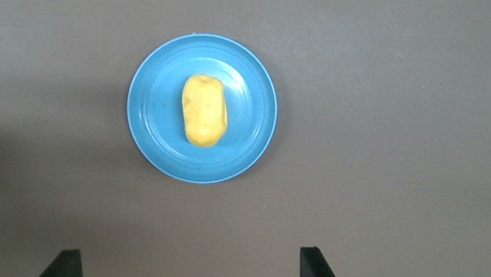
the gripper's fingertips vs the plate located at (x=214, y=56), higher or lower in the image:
Lower.
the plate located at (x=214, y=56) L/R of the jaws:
Right.
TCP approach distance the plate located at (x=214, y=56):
34 cm.
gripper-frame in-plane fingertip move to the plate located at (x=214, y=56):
Right by 1 cm, up by 11 cm.
